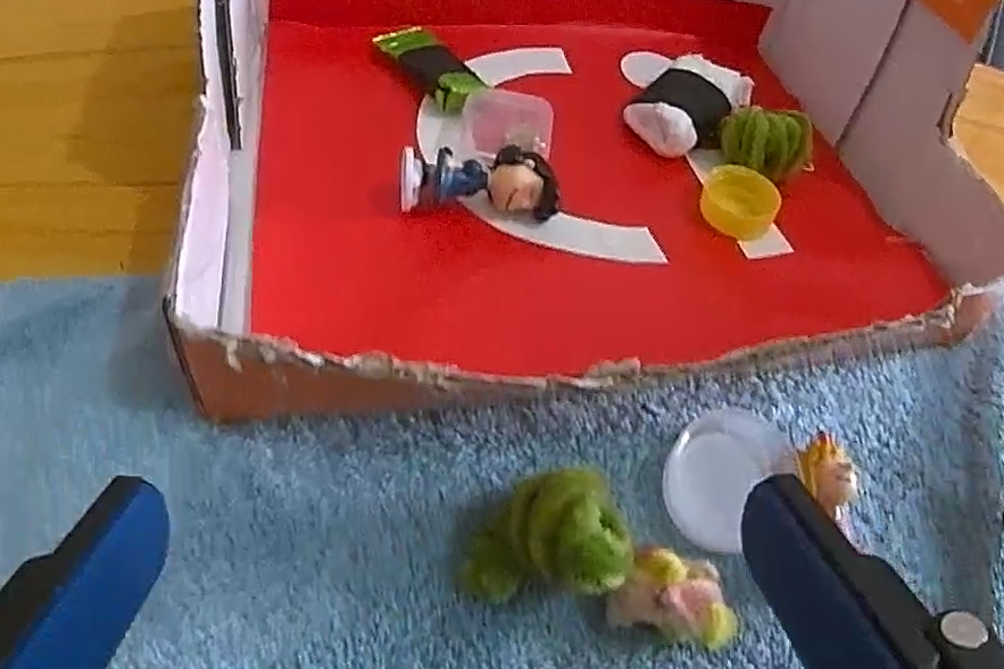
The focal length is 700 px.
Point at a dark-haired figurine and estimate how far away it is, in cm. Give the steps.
Pixel: (519, 184)
Opposite edges: (400, 173), (557, 185)
Apparent span = sqrt((557 - 400)**2 + (185 - 173)**2) = 157 px
Physical span ~ 5.2 cm
Distance = focal length * physical span / apparent span = 700 * 5.2 / 157 = 23.2 cm
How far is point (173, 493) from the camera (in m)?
0.162
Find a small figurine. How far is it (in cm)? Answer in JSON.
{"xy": [556, 533], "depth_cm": 14.1}
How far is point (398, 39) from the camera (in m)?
0.291
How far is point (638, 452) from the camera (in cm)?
18.4
